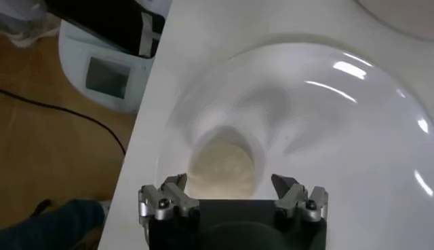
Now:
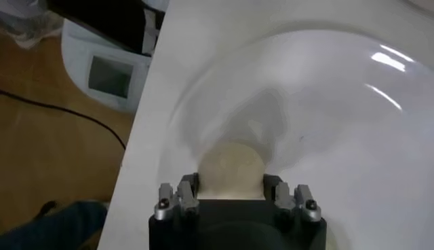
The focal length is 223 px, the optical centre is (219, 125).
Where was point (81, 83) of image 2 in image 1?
[78, 83]
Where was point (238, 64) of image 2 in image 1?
[231, 71]
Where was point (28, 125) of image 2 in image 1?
[24, 124]
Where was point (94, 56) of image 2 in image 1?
[92, 57]
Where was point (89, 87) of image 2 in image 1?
[87, 87]
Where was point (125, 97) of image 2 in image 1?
[122, 98]
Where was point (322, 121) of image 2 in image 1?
[306, 123]
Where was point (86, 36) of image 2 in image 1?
[84, 37]
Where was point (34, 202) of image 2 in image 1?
[30, 201]
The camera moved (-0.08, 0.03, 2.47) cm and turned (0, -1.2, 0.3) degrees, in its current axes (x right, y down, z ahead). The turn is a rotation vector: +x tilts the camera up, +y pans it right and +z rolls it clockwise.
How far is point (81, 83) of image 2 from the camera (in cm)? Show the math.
In image 1: (78, 83)
Lens distortion: small
Without the rotation = (78, 83) rotated by (0, 1.2, -0.3) degrees = (84, 84)
Disparity in x = 84 - 81 = 3 px, too small to triangulate
Depth ≈ 83.7 cm
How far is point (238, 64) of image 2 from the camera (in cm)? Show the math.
In image 1: (231, 71)
Lens distortion: small
Without the rotation = (231, 71) rotated by (0, 1.2, -0.3) degrees = (235, 71)
Disparity in y = 71 - 64 = 7 px, too small to triangulate
Depth ≈ 23.0 cm
